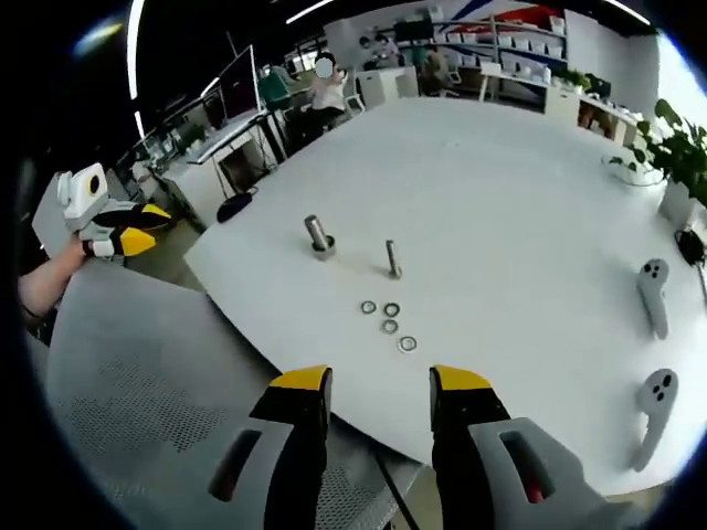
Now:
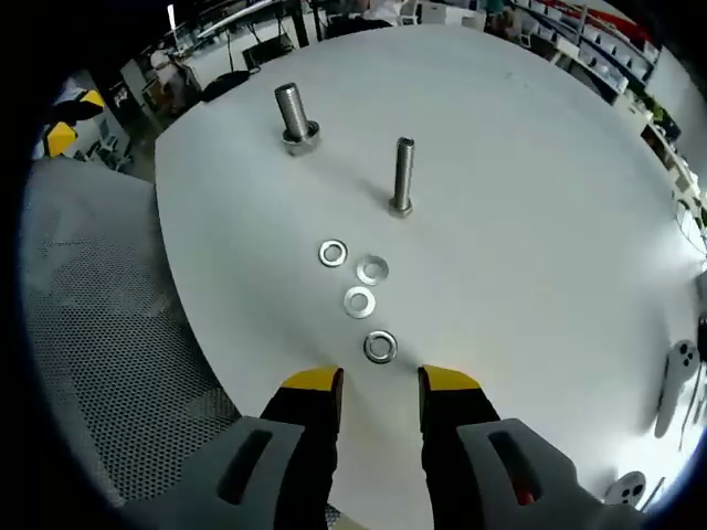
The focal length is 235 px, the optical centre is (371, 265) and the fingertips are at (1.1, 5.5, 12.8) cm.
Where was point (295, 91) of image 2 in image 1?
[316, 220]
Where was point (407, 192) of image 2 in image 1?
[397, 265]
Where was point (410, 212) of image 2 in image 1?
[401, 274]
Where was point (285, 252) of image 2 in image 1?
[340, 317]
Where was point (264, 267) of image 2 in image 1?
[330, 329]
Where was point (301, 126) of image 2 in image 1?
[323, 241]
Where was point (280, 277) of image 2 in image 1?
[342, 331]
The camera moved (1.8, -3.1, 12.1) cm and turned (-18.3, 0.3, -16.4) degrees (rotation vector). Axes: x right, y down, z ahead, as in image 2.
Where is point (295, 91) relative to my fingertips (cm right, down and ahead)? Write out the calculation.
Same point in image 1: (316, 220)
Lens distortion: too large to triangulate
Depth by eye ~ 13.7 cm
Right of the camera ~ -5.9 cm
Down from the camera ~ -13.5 cm
Offset = (right, down, depth) - fingertips = (-5.9, -13.5, 13.7) - (1.1, 5.5, 12.8) = (-7.0, -19.0, 0.9) cm
Would the fingertips close on that exact spot? no
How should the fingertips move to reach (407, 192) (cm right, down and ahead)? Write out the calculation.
Same point in image 1: (397, 265)
Lens distortion: small
Without the rotation = (397, 265) rotated by (18.3, -0.3, 16.4) degrees = (407, 196)
Disparity in y = 196 - 192 = 4 px, too small to triangulate
Depth by eye ~ 13.9 cm
Right of the camera ~ 2.2 cm
Down from the camera ~ -4.5 cm
Offset = (right, down, depth) - fingertips = (2.2, -4.5, 13.9) - (1.1, 5.5, 12.8) = (1.1, -10.0, 1.1) cm
Would the fingertips close on that exact spot? no
